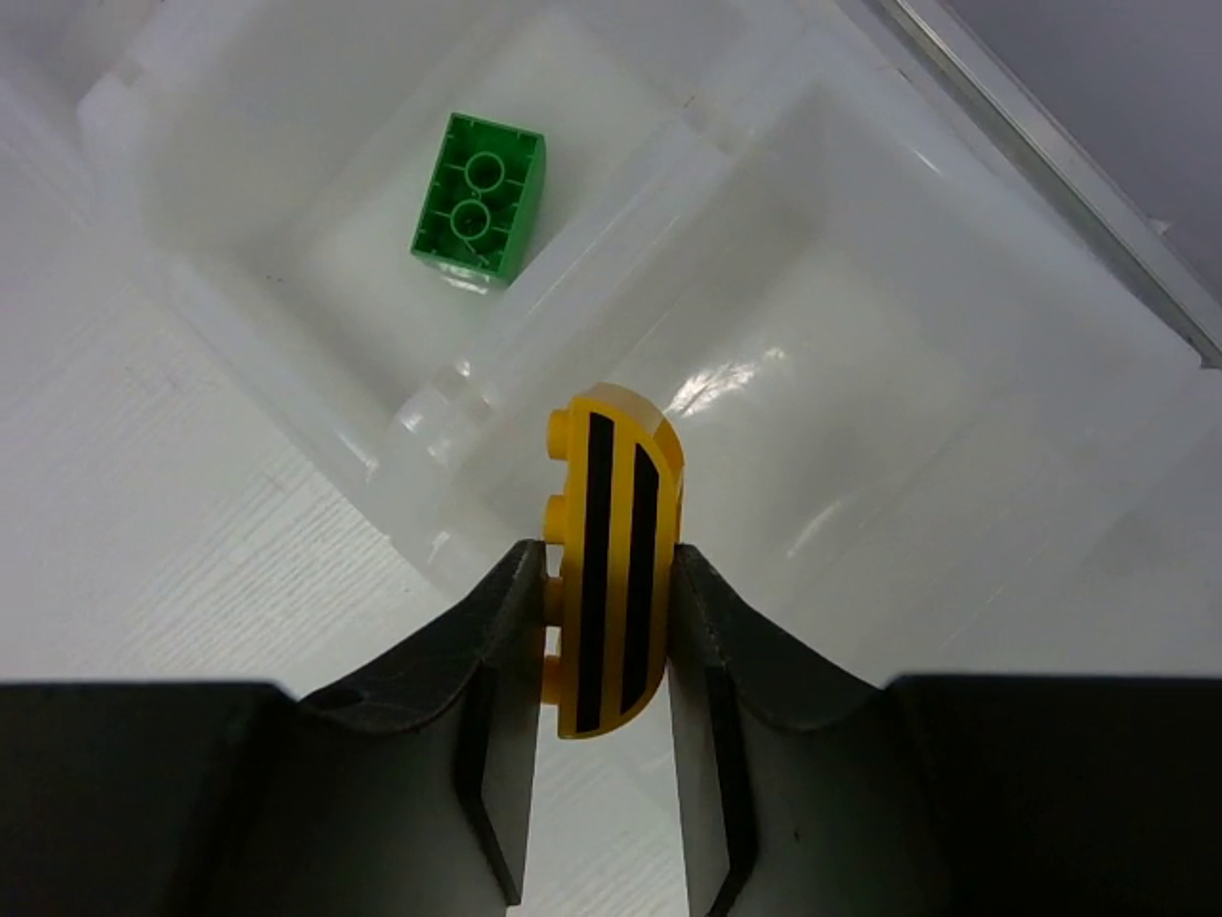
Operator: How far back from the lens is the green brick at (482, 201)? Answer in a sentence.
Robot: By my estimate, the green brick at (482, 201) is 0.242 m from the camera.
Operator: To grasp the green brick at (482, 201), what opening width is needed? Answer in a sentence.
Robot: A gripper closing on the green brick at (482, 201) needs an opening of about 0.035 m.
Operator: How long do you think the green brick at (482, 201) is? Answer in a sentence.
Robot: The physical length of the green brick at (482, 201) comes to roughly 0.050 m.
